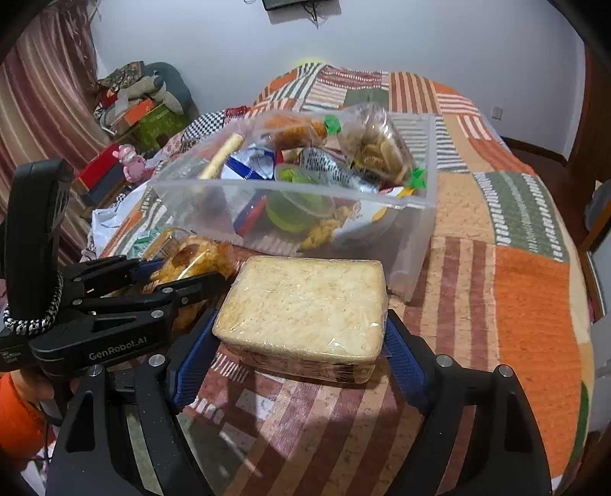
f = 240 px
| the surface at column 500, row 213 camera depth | 5.8 in. |
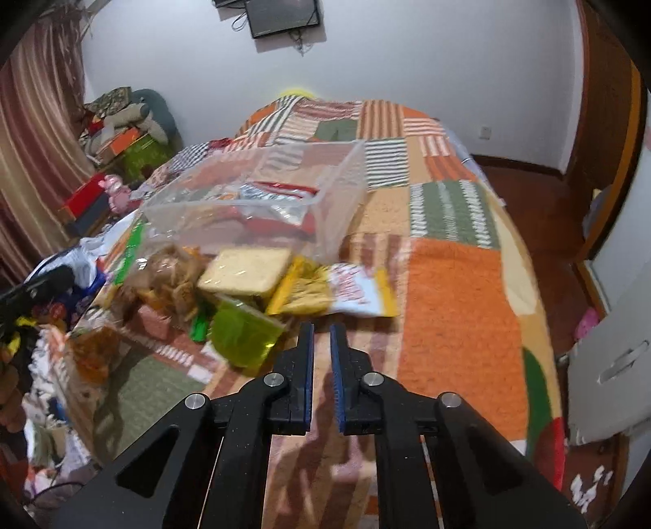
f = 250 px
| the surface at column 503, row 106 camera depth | 41.2 in. |
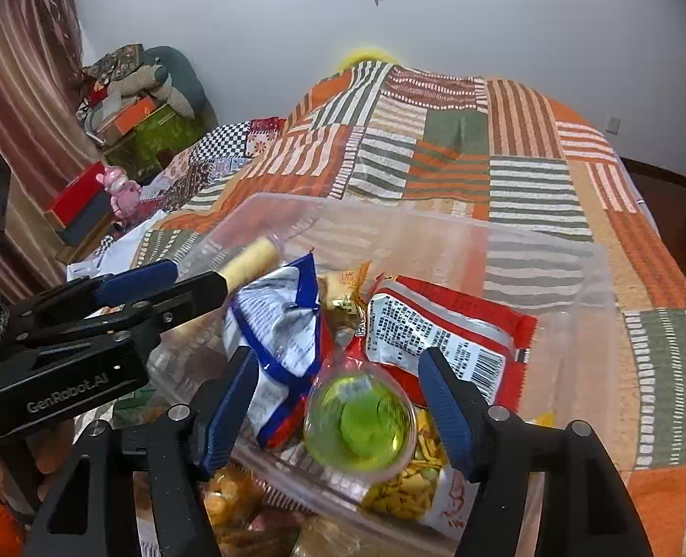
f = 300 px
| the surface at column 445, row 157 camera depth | 15.9 in. |
